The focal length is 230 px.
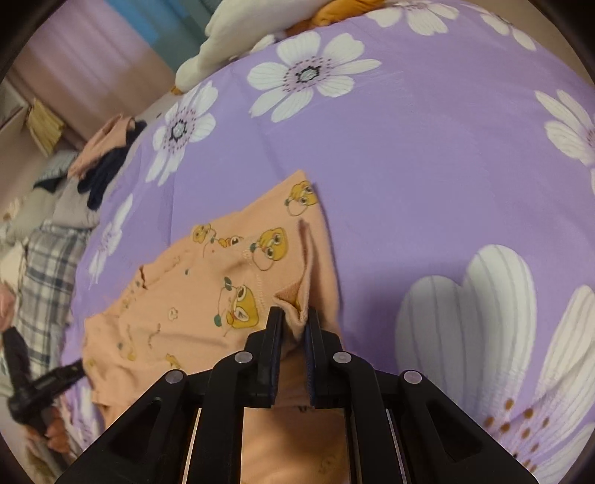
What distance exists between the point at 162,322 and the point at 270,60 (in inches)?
17.89

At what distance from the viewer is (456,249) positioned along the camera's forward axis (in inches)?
4.17

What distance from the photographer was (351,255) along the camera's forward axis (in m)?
0.135

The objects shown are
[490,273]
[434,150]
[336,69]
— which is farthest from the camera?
[336,69]

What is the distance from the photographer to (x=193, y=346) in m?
0.147

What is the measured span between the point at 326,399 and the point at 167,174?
44.7 cm

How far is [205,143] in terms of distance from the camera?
0.335 metres

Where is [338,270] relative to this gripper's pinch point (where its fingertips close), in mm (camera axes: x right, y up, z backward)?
(23, 28, -5)

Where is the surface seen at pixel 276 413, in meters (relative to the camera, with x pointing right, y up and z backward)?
(-0.011, -0.086, -0.104)

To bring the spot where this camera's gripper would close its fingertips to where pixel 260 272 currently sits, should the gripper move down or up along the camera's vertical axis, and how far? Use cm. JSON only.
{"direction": "up", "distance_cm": 2.6}

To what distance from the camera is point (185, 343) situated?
5.98 inches

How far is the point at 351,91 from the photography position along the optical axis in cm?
22.3

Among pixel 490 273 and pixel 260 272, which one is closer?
pixel 490 273

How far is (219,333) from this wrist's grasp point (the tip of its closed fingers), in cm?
5.6

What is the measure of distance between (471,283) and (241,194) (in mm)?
204

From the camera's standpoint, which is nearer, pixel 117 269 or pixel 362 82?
pixel 362 82

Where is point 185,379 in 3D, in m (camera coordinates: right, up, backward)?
(-0.038, -0.041, -0.062)

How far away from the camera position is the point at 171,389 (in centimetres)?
5.6

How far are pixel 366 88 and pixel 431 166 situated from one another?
6.23 inches

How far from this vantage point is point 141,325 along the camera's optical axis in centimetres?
18.6

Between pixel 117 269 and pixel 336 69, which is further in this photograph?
pixel 117 269

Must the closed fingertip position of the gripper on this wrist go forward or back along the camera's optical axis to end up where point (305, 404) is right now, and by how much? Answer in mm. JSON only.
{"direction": "back", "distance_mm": 29}

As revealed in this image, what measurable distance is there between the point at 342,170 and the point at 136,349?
260 mm

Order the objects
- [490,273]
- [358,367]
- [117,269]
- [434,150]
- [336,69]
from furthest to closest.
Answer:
1. [117,269]
2. [336,69]
3. [434,150]
4. [490,273]
5. [358,367]

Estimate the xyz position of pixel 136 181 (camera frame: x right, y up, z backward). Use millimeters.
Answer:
(-405, 186, -455)

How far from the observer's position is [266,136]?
0.251 meters

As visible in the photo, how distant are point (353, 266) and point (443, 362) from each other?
75 mm
